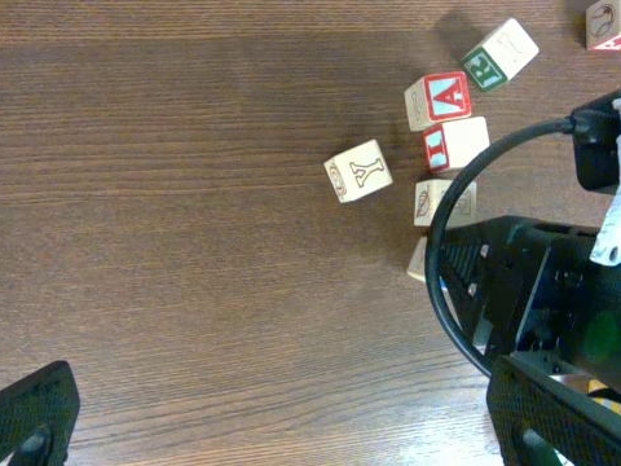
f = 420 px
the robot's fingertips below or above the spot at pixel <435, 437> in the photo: Above
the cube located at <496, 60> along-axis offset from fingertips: 229 mm
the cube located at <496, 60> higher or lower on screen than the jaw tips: Higher
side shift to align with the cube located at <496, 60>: Right: 140 mm
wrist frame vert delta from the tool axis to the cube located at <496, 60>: Up: 54 mm
